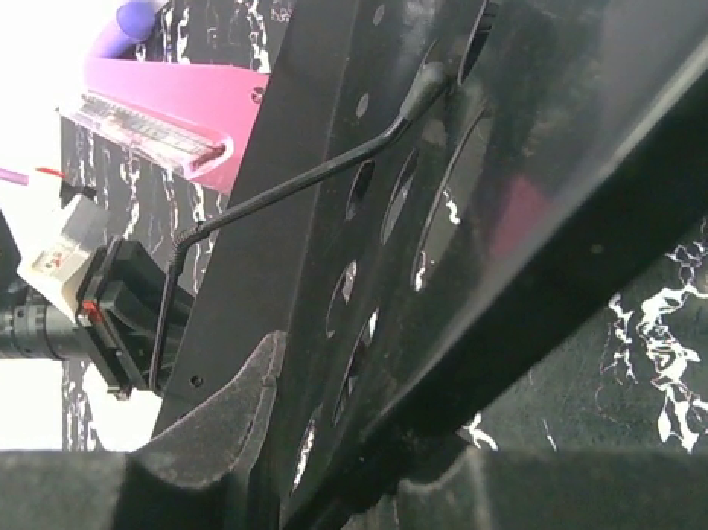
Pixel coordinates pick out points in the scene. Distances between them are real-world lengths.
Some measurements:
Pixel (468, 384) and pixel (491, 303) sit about 1.2 cm from each other.
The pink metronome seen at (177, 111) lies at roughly 50.3 cm from the camera.
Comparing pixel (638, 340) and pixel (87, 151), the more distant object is pixel (87, 151).
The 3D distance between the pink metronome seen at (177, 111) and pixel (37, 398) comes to 63.5 cm.
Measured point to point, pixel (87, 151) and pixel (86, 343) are 60.7 cm apart.
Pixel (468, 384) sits 7.2 cm from the camera.
